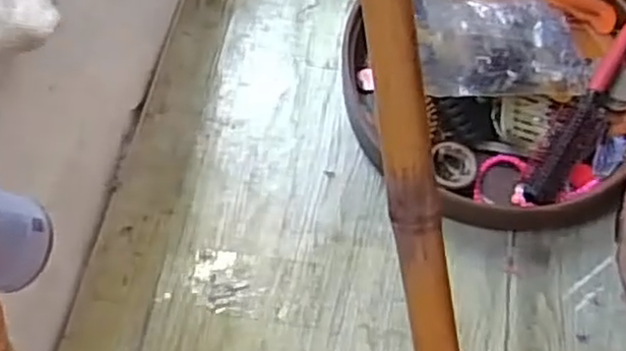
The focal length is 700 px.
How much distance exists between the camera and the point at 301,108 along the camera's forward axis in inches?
26.62

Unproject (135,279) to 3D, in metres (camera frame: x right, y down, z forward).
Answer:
(-0.155, 0.091, 0.628)

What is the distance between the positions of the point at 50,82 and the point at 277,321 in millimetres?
266

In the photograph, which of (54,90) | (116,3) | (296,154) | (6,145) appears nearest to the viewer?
(6,145)

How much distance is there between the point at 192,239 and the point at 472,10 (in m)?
0.327

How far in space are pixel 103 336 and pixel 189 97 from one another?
0.234m

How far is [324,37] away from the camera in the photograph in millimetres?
702

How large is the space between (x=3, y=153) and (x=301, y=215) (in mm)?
259

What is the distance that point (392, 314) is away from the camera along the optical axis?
1.957ft

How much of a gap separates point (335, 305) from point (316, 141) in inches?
6.15

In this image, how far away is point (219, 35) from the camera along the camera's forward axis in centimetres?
71.4

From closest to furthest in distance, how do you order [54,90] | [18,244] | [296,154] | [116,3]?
[18,244]
[54,90]
[116,3]
[296,154]

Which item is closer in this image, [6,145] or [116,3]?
[6,145]

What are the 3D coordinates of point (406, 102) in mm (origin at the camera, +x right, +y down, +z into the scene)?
(49, -38, 365)

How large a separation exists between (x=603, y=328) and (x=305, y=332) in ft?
0.819

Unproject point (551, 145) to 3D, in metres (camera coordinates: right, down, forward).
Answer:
(0.201, -0.025, 0.575)

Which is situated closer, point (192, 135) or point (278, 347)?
point (278, 347)

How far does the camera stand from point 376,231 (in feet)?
2.050

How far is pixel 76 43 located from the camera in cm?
54.6

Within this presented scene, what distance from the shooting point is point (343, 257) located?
619 millimetres

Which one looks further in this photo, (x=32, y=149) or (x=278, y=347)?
(x=278, y=347)

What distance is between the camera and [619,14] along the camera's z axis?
0.655 metres

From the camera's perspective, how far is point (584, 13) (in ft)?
2.161
